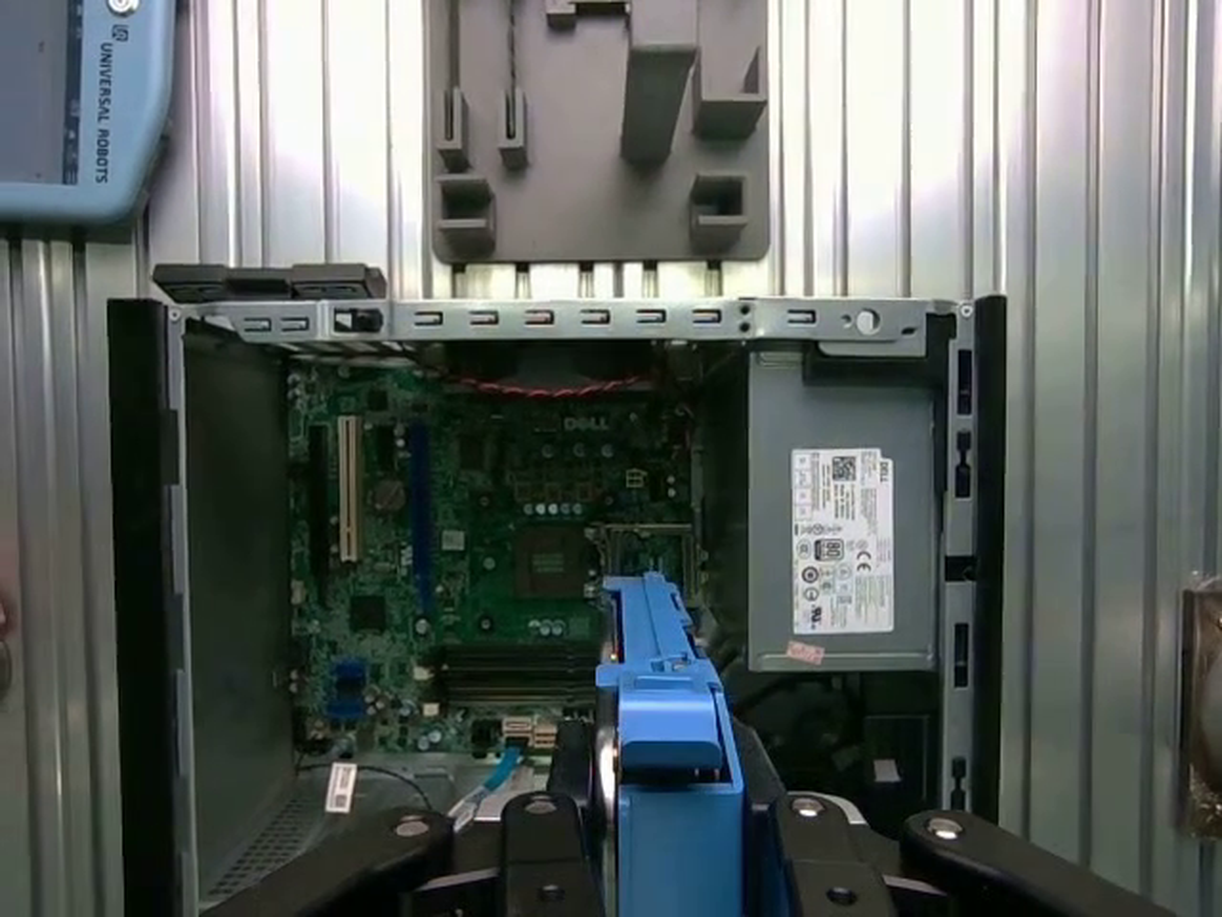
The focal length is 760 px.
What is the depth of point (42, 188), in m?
0.433
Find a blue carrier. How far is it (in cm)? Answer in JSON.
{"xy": [667, 767], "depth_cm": 12.4}
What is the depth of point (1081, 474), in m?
0.476
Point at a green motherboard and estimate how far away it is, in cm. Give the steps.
Position in the image: (480, 537)
Edges: (293, 558), (697, 558)
Apparent size = 697 - 293 = 404 px
Actual size ≈ 24.3 cm
Depth = focal length × actual size / apparent size = 760 × 24.3 / 404 = 45.7 cm
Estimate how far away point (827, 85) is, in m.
0.469
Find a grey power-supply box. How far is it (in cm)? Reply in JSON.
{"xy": [841, 537], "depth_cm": 31.6}
